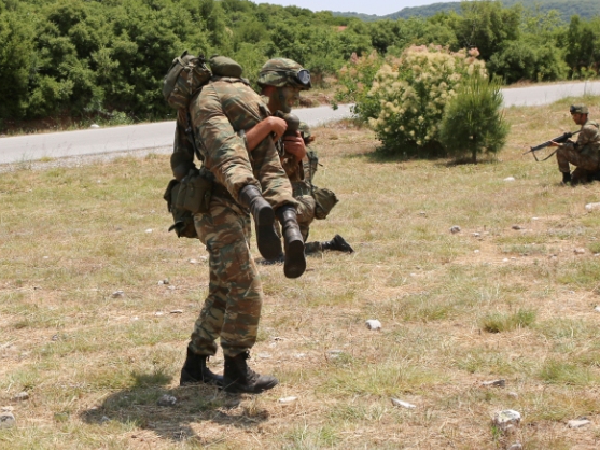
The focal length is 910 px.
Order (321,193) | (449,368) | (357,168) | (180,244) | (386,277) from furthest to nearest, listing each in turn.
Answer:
1. (357,168)
2. (180,244)
3. (386,277)
4. (321,193)
5. (449,368)

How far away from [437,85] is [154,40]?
15.7 m

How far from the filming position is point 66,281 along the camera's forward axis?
26.6 ft

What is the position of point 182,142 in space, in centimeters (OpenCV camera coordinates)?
(-67, -47, 516)

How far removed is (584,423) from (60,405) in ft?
9.10

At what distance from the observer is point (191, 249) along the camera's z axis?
368 inches

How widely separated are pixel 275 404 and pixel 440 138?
438 inches

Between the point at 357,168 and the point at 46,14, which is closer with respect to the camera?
the point at 357,168

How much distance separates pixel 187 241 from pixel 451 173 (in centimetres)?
600

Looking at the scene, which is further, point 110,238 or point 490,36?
point 490,36

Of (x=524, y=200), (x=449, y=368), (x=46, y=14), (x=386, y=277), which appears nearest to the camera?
(x=449, y=368)

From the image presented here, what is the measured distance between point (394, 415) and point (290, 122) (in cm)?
183

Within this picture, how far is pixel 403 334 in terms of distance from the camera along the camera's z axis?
6.19 m

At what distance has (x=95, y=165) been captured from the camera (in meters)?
16.6

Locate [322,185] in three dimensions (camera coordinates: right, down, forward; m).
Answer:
(0.33, -0.58, 13.40)

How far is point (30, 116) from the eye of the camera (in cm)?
2709

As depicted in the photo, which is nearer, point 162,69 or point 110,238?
point 110,238

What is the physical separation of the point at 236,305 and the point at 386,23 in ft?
123

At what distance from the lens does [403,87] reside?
1633cm

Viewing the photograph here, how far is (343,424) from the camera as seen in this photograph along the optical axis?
4.59 meters

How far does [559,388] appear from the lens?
16.5ft

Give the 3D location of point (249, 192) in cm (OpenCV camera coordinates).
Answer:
(-25, -16, 446)

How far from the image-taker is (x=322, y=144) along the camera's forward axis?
1854cm
